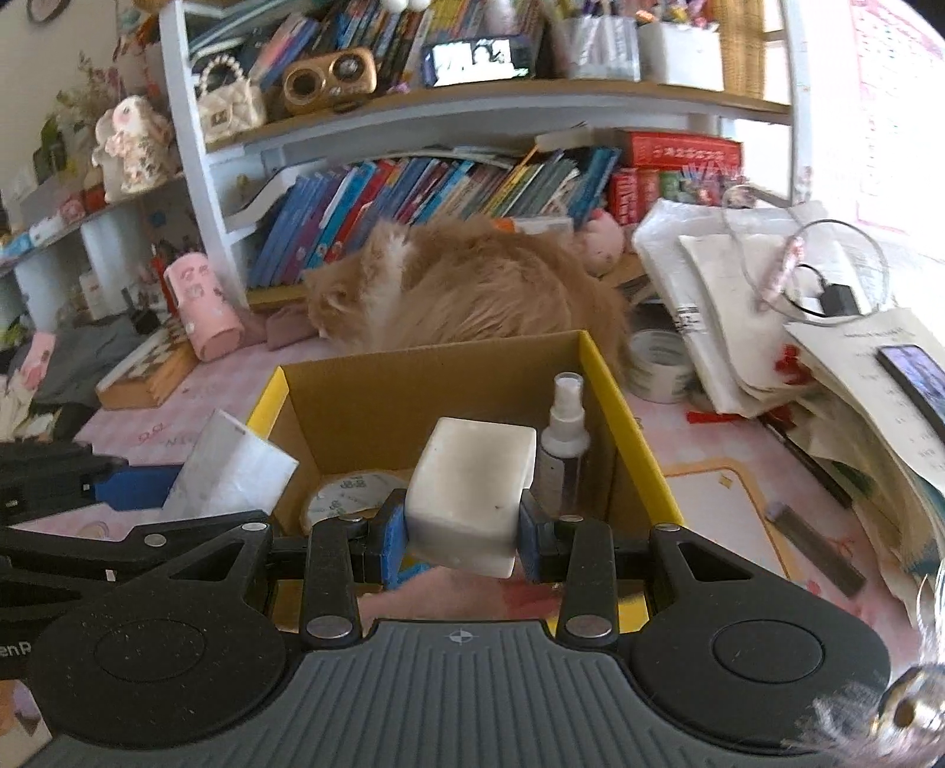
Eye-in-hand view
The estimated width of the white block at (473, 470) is 3.4 centimetres.
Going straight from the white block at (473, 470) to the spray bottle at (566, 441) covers 15.6 centimetres.
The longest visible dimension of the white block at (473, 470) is 5.0 centimetres.
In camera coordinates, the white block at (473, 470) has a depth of 13.7 centimetres.
